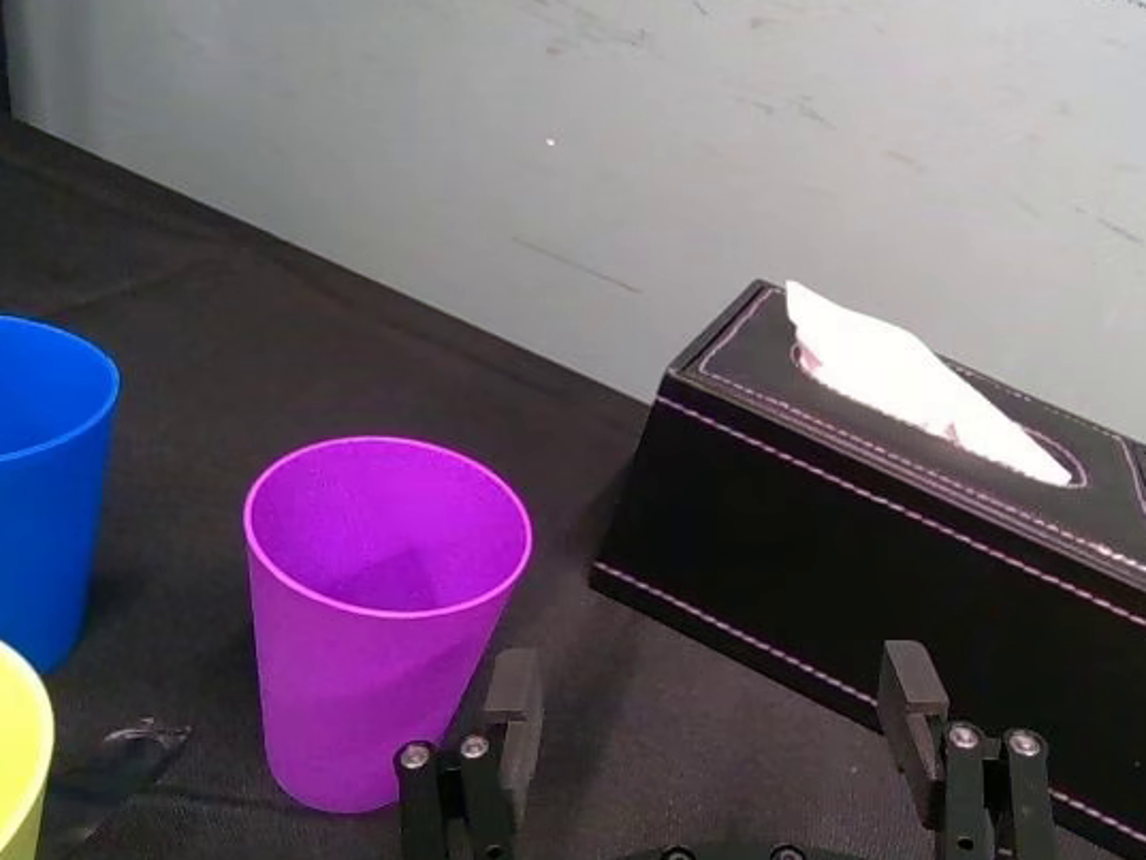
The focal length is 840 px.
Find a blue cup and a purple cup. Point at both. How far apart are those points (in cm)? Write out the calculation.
Blue cup: at (39, 385), depth ≈ 21.9 cm
Purple cup: at (385, 540), depth ≈ 23.0 cm
Offset in the image plane ≈ 9.8 cm
Depth offset = 23.0 - 21.9 = 1.1 cm
Total distance = sqrt(offset in the image plane^2 + depth offset^2) = sqrt(9.8^2 + 1.1^2) = 9.9 cm
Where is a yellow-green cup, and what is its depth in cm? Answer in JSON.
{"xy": [11, 733], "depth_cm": 13.5}
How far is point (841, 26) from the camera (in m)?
0.577
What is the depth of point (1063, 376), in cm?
61.5
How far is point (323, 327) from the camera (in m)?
0.412
